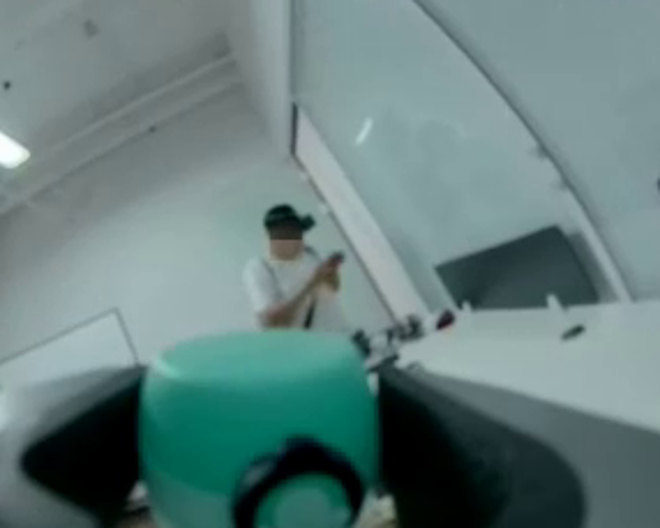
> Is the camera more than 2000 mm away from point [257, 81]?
Yes.
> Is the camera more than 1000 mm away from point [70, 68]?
Yes.
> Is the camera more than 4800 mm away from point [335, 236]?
No.
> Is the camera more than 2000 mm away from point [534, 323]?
No.
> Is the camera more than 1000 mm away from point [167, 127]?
Yes.
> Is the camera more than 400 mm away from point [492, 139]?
Yes.
